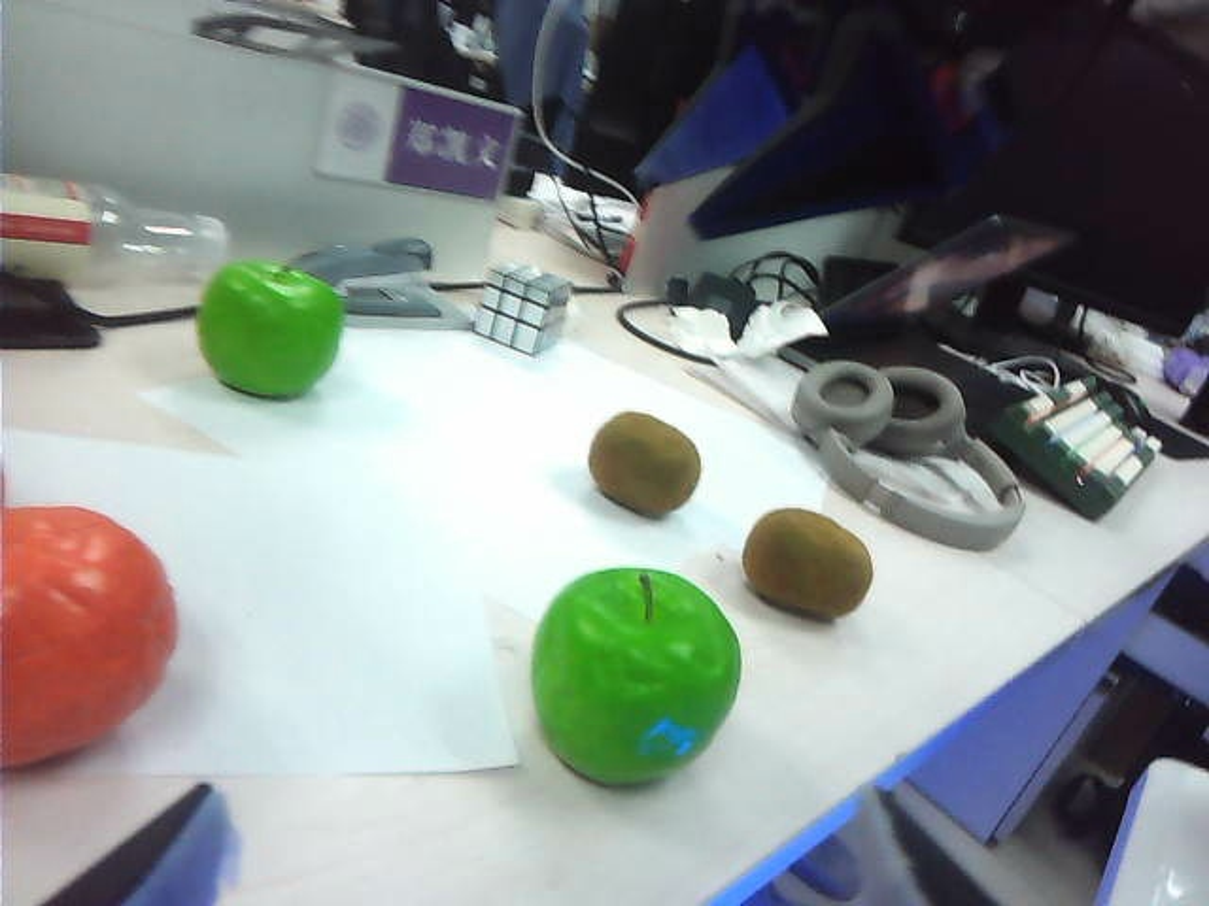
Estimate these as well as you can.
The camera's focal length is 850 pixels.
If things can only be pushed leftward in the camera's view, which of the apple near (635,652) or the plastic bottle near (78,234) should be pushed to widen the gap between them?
the plastic bottle
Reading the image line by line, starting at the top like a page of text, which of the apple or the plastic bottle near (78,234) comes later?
the apple
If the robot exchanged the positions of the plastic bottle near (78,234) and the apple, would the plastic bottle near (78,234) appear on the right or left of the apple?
right
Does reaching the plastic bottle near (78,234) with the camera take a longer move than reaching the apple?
yes
